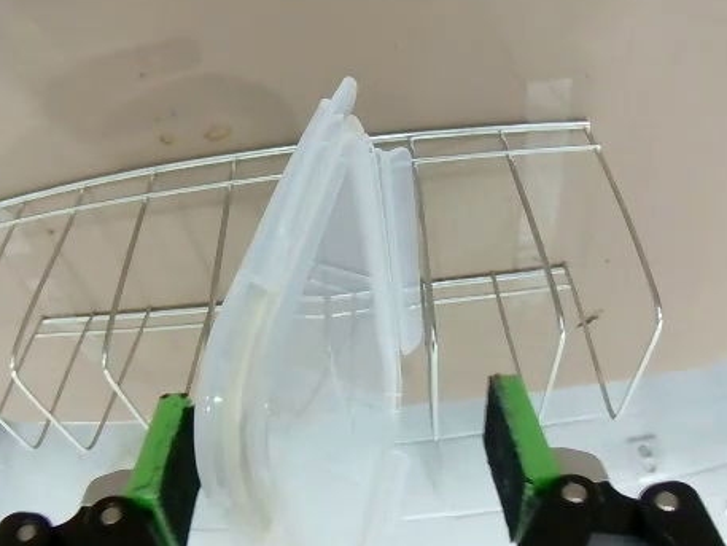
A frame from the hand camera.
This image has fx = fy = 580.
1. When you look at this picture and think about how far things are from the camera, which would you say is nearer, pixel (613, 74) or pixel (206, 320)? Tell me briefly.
Pixel (613, 74), I think.
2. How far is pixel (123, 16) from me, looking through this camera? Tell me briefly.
Approximately 18.9 centimetres.
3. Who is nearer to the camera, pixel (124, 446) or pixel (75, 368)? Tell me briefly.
Pixel (75, 368) is closest.
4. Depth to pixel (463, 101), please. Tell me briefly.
The depth is 22.0 centimetres.
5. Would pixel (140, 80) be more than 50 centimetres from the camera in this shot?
no
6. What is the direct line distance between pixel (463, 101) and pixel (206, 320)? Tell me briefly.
Looks like 18.1 centimetres.
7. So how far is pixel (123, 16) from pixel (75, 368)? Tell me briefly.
About 24.8 centimetres apart.
